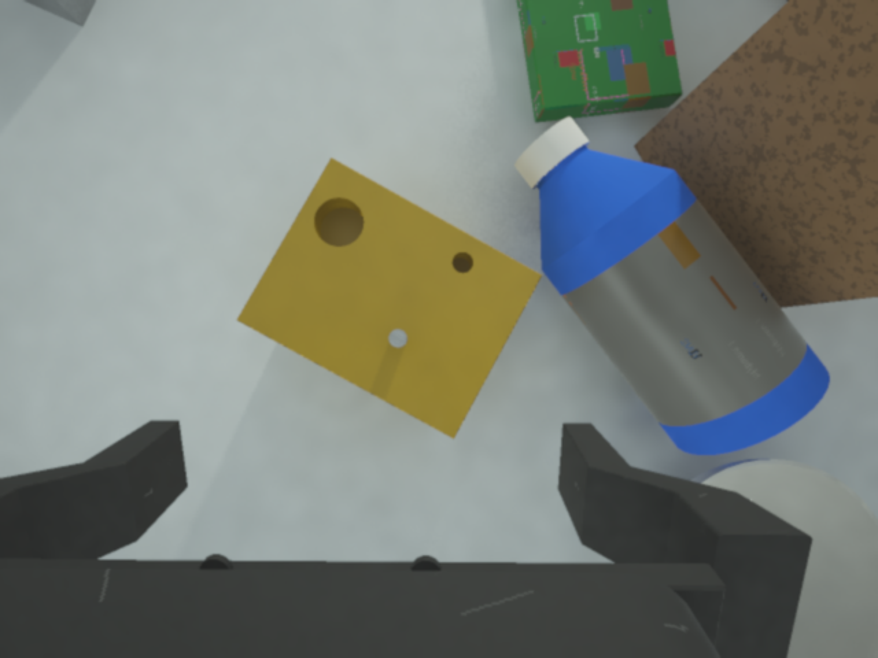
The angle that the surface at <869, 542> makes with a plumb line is 16°.
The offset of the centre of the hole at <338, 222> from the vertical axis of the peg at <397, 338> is 48 millimeters.
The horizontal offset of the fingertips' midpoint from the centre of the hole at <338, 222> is 78 millimeters.
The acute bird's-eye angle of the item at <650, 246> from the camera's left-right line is 53°.
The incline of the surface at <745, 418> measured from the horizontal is 30°.
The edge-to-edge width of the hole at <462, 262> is 8 millimeters.
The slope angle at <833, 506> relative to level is 65°.
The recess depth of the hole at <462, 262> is 11 millimeters.
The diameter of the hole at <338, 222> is 18 millimeters.
